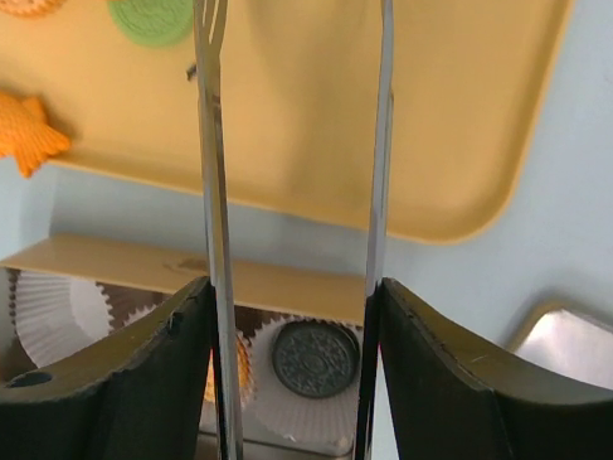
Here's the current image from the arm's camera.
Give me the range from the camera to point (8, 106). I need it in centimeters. around 23.7 cm
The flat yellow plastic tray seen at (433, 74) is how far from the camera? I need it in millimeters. around 225 mm
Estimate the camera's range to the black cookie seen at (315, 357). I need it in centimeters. around 25.5 cm
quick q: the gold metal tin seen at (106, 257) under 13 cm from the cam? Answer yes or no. no
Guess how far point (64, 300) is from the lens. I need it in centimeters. around 27.2 cm
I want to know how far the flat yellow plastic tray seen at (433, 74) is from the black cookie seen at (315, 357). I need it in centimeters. around 15.0 cm
